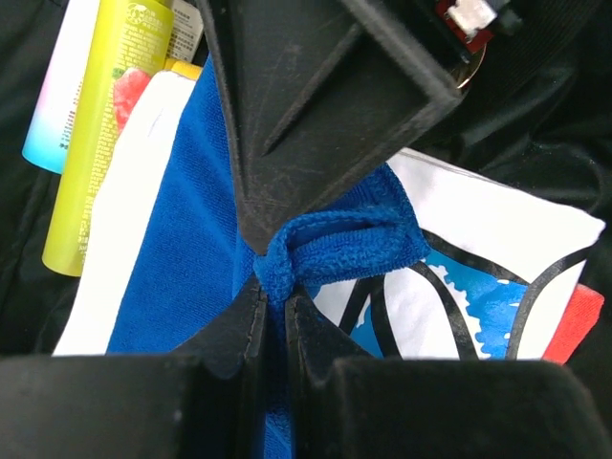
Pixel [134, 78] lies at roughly 21.5 centimetres from the camera.
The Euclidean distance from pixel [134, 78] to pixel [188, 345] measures 18.2 centimetres.
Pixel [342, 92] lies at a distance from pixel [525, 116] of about 18.5 centimetres.
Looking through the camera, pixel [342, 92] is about 9.8 centimetres away.
